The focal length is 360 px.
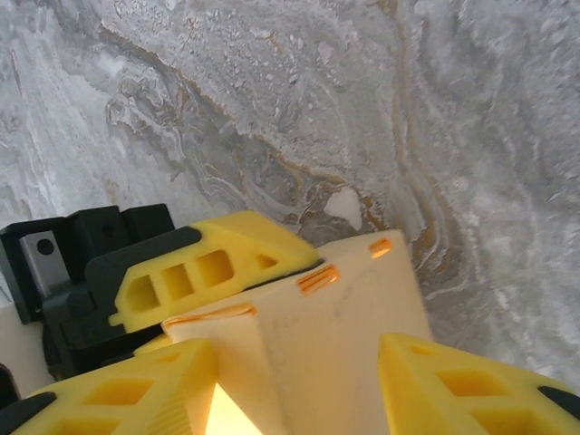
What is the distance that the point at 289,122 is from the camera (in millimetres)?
188

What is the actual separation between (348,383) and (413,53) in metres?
0.132

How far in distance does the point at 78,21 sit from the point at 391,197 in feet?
1.001

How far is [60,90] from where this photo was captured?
1.077ft

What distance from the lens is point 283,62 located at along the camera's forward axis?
0.610ft

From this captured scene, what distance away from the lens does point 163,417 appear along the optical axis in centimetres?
6.2

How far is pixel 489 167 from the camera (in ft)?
0.452

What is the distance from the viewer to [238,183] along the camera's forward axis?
0.702ft

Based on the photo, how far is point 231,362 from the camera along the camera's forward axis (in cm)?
8.8

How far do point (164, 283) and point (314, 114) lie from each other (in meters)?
0.113

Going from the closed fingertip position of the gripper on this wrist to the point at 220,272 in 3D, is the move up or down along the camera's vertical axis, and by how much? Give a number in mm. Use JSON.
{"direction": "up", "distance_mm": 18}

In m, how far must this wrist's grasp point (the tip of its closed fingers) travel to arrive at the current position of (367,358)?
0.027

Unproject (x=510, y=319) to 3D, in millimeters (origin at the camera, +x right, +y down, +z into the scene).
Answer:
(88, 41, 140)

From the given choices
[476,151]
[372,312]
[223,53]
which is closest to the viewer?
[372,312]

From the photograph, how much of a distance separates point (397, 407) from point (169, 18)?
255 millimetres

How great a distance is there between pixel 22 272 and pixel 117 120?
189 mm

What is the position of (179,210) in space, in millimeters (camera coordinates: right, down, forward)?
(-78, -5, 249)

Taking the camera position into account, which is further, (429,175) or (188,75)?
(188,75)

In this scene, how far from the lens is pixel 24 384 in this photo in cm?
13.0

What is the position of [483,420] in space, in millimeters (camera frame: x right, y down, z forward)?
(32, 34, 58)

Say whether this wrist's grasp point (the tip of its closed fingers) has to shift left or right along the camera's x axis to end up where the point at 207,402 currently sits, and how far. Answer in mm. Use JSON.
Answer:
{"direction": "left", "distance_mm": 22}

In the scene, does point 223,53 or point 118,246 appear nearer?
point 118,246

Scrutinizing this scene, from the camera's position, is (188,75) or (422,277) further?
(188,75)

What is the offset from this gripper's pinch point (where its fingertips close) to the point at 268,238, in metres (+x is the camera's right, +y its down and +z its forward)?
(-0.008, -0.029, 0.021)

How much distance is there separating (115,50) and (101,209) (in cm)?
18.6

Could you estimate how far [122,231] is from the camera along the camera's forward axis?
0.496ft

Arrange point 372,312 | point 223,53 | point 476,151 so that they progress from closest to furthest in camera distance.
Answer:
point 372,312, point 476,151, point 223,53
